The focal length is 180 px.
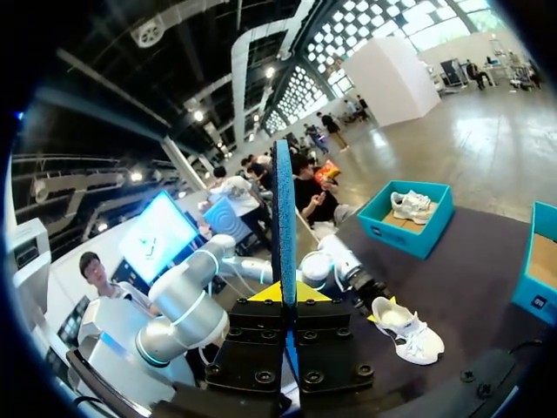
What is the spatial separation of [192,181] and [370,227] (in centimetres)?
664.7

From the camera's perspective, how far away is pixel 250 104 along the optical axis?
21.806 ft

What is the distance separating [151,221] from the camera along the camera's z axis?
1614mm

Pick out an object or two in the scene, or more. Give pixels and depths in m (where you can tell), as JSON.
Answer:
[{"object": "sneaker", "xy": [408, 331], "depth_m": 0.337}, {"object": "insole", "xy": [283, 219]}]

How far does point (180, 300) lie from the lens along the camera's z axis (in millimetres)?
298

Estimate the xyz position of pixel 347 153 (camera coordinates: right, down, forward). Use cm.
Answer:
(173.3, -184.1, 519.6)

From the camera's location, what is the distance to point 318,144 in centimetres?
623.4

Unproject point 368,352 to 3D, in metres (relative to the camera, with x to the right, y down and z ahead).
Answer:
(0.244, 0.434, 0.416)

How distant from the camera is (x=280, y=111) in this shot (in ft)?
22.776

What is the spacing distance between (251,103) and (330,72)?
3.536 metres

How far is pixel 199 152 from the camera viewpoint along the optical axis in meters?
6.841

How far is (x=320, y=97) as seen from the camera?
262.53 inches

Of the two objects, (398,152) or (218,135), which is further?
(218,135)

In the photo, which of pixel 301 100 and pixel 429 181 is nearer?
pixel 429 181

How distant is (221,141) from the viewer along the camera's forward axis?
695.5 centimetres

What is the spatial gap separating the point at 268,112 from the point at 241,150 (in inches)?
78.31

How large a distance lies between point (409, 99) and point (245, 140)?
6.289 metres

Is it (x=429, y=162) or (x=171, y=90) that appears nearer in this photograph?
(x=429, y=162)
